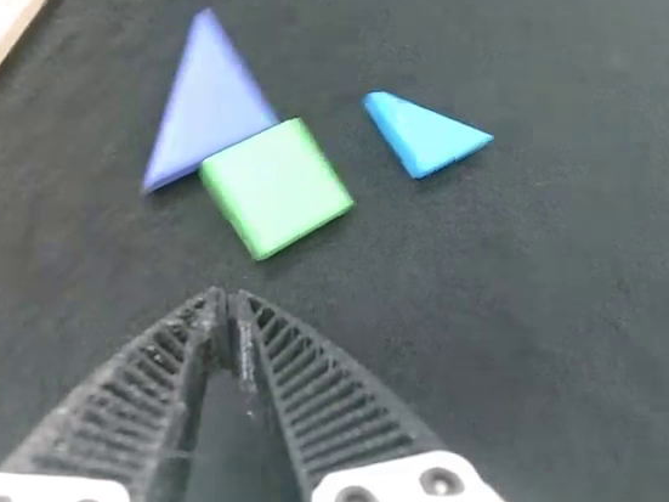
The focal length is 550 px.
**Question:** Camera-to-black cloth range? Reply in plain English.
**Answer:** Looks like 19.1 cm.

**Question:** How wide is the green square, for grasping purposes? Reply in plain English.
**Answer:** 3.8 cm or so.

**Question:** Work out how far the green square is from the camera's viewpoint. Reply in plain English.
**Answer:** 17.2 cm, roughly.

